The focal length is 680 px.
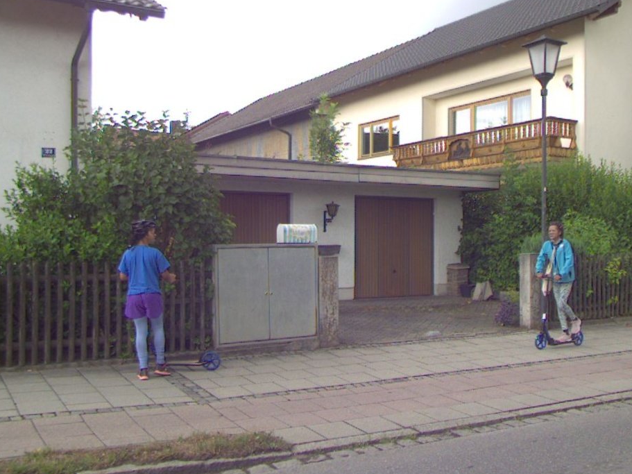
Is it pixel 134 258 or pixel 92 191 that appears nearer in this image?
pixel 134 258

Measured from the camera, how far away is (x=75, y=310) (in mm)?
6980

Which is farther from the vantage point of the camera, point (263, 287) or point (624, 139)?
point (624, 139)

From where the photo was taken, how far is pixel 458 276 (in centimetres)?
1666

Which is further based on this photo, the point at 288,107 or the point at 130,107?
the point at 288,107

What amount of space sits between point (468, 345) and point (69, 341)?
15.4ft

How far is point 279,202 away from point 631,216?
6955 mm

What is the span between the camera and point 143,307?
659 cm

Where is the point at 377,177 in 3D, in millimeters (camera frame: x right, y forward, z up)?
(1285, 14394, 1210)

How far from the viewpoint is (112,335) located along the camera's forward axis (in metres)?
7.21

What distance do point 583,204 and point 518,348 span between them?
6671 millimetres

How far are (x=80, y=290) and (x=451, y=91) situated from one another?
17685 millimetres

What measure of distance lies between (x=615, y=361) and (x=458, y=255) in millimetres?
9510

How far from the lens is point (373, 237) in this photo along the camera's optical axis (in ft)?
52.5

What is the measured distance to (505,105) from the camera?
2078 cm

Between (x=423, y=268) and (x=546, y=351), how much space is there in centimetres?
853

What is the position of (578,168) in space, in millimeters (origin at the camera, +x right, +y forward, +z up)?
(5550, 14577, 1404)

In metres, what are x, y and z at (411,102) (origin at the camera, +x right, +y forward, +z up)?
(3.26, 23.39, 4.44)

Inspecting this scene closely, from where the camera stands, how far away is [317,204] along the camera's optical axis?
49.3 feet

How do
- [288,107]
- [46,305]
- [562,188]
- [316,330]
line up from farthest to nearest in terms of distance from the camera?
[288,107]
[562,188]
[316,330]
[46,305]

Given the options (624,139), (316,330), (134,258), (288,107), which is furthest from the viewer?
(288,107)

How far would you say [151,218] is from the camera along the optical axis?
7325 mm

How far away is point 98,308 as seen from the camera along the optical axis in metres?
7.10
